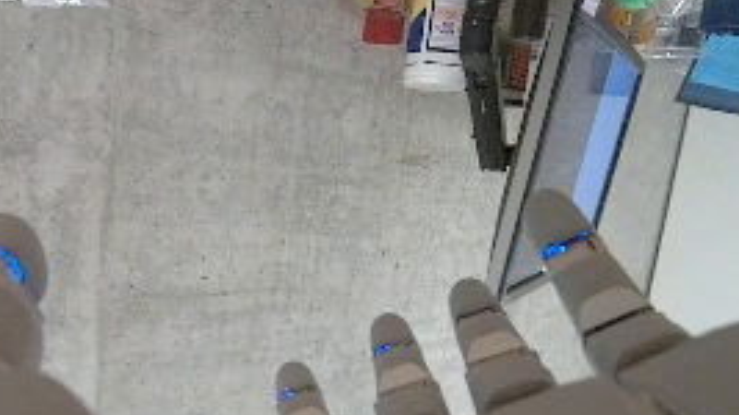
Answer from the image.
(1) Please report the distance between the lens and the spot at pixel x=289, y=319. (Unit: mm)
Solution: Around 1161 millimetres.
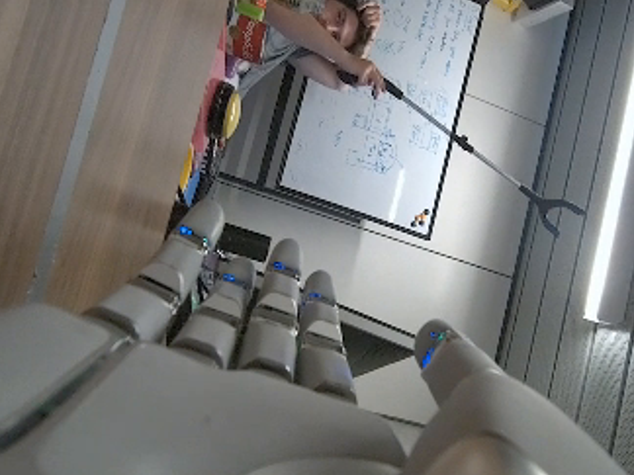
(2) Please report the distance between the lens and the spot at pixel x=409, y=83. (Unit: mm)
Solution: Around 2160 millimetres.
